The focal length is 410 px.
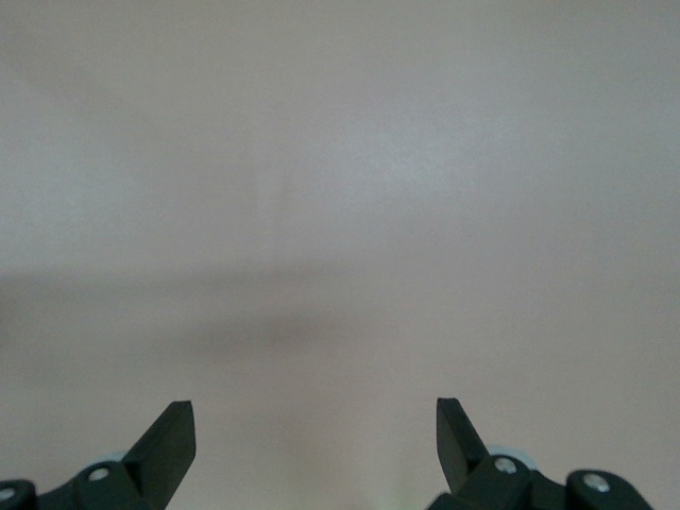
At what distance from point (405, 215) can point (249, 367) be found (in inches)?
13.81

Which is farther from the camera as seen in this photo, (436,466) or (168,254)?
(436,466)

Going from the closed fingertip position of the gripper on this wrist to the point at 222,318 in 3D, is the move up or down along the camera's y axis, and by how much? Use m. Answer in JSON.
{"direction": "down", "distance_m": 0.039}

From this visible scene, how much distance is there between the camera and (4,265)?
65.1 centimetres

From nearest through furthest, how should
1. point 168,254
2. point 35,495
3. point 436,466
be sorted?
point 35,495, point 168,254, point 436,466

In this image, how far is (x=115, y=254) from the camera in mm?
648

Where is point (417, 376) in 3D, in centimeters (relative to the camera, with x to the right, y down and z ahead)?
(12.1, 19.6, 66.9)

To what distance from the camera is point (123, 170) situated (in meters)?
0.631

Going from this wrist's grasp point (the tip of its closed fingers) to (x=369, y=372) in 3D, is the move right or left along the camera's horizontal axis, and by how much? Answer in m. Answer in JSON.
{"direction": "right", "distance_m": 0.054}

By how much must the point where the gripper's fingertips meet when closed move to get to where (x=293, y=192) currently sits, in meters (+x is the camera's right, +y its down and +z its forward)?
(-0.064, -0.158, 0.469)

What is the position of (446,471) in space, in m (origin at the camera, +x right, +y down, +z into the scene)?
(0.035, 0.073, 0.139)

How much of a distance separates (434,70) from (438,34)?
0.051 m

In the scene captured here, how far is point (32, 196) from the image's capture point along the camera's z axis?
63.7cm

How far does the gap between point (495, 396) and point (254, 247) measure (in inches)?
18.15

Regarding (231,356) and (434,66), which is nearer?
(434,66)

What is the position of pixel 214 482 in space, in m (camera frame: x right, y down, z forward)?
(-0.220, 0.388, 0.699)

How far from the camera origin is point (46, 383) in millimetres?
678

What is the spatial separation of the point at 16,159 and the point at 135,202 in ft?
0.634

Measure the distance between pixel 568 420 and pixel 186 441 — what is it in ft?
2.342

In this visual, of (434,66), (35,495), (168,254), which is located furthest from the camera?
(168,254)

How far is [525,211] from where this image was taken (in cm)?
63.3

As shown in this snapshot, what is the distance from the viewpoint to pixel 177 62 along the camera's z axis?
60.9cm

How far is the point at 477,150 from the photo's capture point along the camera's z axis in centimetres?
62.2

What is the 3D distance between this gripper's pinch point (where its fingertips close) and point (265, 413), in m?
0.567

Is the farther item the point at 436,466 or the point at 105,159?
the point at 436,466

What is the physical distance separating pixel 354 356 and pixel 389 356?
5.7 cm

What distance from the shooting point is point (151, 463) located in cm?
11.8
